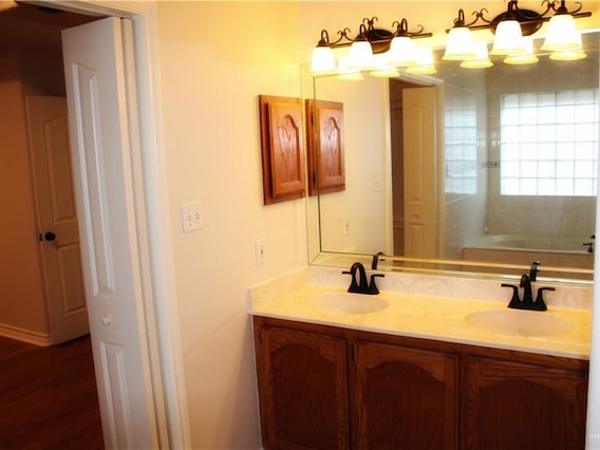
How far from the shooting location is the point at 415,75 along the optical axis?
2413 mm

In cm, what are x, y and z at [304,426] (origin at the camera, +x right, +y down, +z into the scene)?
(2, 90, 240)

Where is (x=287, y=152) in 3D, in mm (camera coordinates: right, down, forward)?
(-58, -348, 2572)

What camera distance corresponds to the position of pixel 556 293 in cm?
220

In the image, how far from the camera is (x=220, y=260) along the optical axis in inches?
87.5

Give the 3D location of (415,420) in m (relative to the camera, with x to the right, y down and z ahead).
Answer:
(0.46, 0.78, 2.12)

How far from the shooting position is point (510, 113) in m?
2.23

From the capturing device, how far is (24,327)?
437 cm

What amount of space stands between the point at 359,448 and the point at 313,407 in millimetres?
260

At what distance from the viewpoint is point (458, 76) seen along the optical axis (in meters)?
2.31

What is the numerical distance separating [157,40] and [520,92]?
1449 millimetres

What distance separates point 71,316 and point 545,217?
366 centimetres

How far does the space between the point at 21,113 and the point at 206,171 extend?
8.56 feet

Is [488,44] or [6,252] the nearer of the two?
[488,44]

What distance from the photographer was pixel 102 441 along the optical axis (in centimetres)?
283

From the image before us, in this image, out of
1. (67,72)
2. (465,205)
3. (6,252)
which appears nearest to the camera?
(67,72)

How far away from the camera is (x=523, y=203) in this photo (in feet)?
7.43

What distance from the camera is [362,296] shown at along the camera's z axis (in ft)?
8.46

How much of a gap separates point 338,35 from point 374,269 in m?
1.14

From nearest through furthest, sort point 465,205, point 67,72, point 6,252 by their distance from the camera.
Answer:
point 67,72, point 465,205, point 6,252

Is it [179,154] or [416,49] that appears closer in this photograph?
[179,154]

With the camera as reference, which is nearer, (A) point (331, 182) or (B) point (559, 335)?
(B) point (559, 335)

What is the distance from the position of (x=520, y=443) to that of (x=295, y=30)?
6.76 feet
